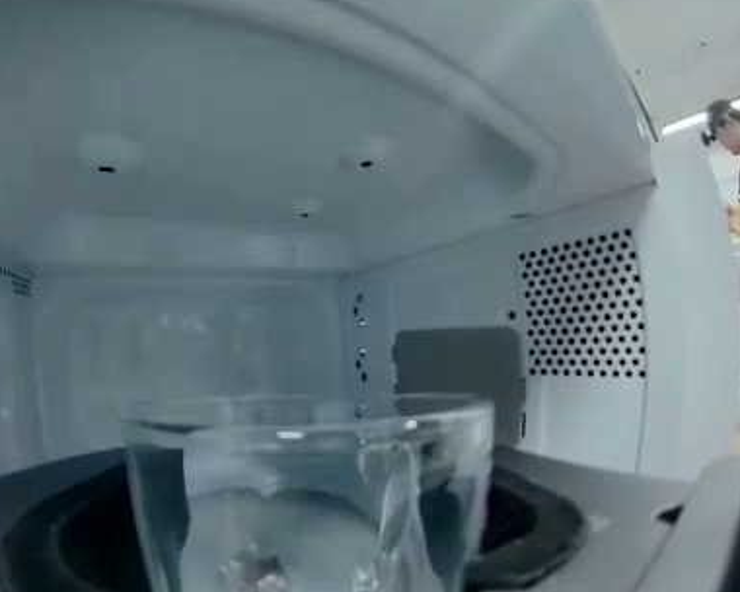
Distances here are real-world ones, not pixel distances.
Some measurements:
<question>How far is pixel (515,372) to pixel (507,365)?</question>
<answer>around 0.6 centimeters</answer>
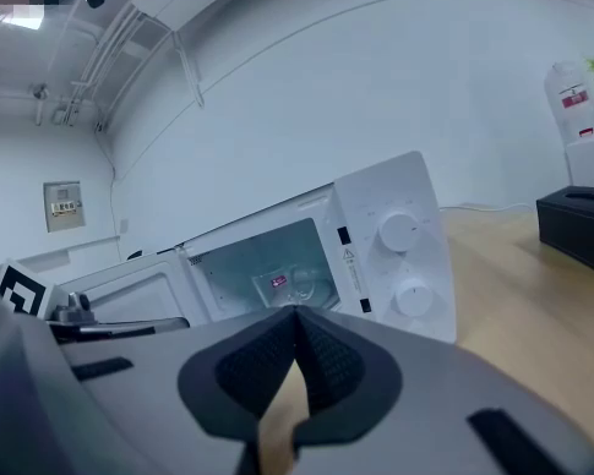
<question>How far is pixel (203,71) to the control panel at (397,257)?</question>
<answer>around 183.5 centimeters</answer>
